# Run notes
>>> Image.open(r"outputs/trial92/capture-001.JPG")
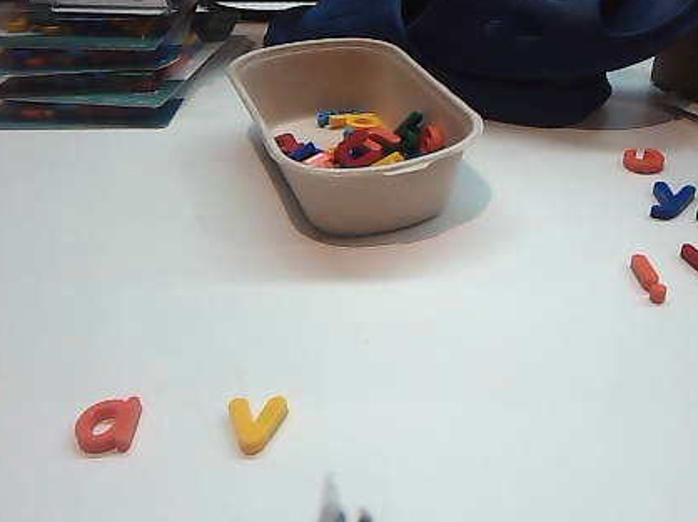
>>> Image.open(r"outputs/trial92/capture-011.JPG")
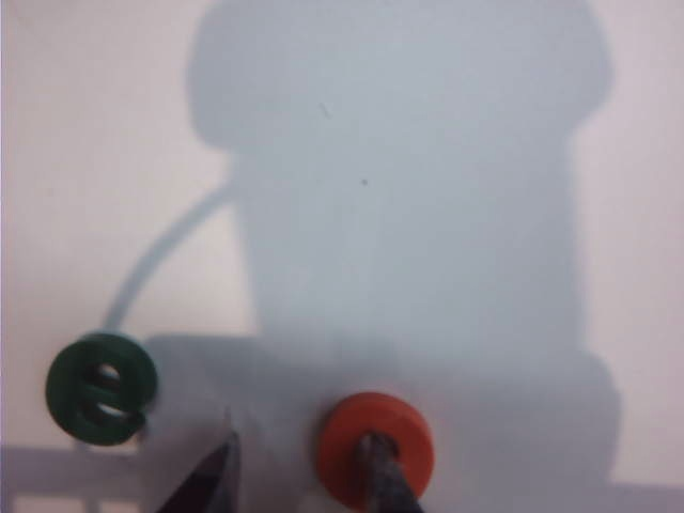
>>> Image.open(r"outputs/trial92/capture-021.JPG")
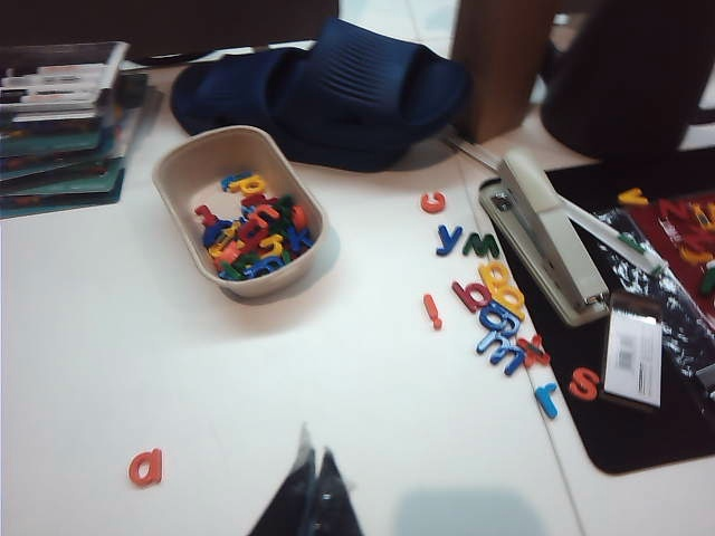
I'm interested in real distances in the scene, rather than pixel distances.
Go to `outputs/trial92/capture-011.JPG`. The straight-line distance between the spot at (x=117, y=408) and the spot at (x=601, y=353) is 4.0 inches.
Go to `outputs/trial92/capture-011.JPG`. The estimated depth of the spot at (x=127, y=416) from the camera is 4.2 inches.
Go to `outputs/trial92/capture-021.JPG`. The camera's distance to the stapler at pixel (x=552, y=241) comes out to 16.1 inches.
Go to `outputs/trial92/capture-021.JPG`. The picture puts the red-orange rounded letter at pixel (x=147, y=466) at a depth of 14.4 inches.
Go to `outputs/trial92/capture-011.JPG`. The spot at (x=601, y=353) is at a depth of 3.9 inches.
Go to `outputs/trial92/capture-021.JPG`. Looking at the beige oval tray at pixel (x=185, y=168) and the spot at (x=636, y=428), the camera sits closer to the spot at (x=636, y=428).
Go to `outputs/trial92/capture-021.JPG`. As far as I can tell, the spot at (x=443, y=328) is 16.5 inches from the camera.
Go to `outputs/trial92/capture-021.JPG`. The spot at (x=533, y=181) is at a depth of 16.9 inches.
